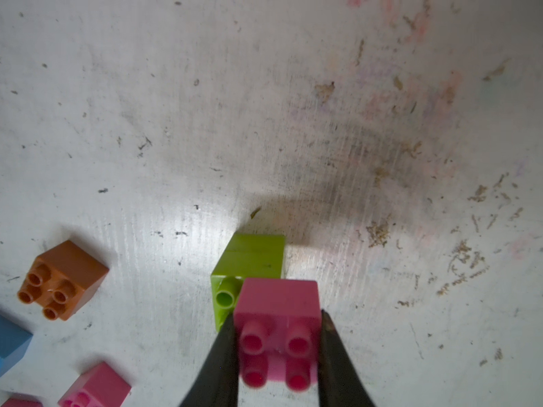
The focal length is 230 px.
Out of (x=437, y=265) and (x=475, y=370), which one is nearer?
(x=437, y=265)

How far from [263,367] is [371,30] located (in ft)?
0.459

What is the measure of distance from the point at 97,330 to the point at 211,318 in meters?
0.087

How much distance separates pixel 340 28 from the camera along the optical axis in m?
0.103

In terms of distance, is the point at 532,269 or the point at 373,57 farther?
the point at 532,269

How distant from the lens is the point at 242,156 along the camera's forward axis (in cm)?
12.5

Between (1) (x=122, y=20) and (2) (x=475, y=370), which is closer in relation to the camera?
(1) (x=122, y=20)

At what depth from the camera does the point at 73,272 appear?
141 millimetres

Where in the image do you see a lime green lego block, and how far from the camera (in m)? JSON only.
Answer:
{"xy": [249, 257], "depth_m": 0.120}

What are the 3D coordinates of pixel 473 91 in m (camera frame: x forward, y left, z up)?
(0.106, -0.098, 0.051)

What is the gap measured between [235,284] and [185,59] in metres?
0.106

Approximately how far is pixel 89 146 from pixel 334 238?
14.8 cm

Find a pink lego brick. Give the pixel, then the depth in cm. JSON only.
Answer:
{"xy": [278, 299], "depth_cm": 8.6}

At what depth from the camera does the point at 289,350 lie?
0.254 ft

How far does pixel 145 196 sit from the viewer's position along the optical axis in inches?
5.39

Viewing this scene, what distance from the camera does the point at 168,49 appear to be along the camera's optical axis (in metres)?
0.112

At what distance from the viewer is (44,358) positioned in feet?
0.607

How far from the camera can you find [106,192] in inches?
5.44

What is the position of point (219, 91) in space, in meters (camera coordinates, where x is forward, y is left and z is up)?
(0.116, 0.026, 0.053)
